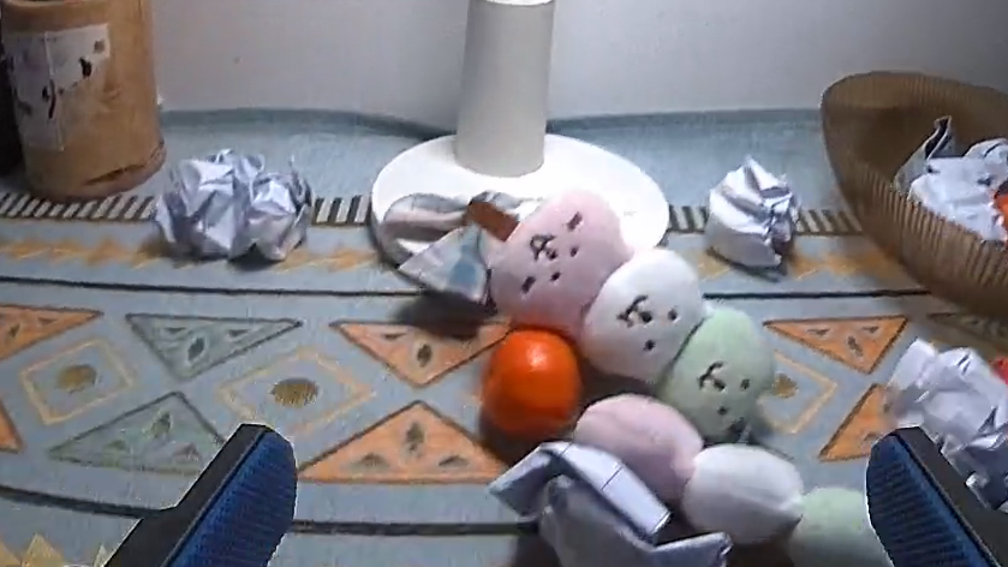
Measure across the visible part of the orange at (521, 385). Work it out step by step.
Real size ~ 3.5 cm
Opposite edges: (482, 385), (582, 385)
Size in pixels = 582 - 482 = 100 px
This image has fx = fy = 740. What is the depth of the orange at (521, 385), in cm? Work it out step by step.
Depth = focal length * real size / size in pixels = 740 * 3.5 / 100 = 25.9 cm
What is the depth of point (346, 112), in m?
0.460
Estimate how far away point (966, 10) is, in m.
0.475
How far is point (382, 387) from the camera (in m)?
0.282
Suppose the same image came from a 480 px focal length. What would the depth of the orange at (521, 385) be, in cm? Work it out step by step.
Depth = focal length * real size / size in pixels = 480 * 3.5 / 100 = 16.8 cm
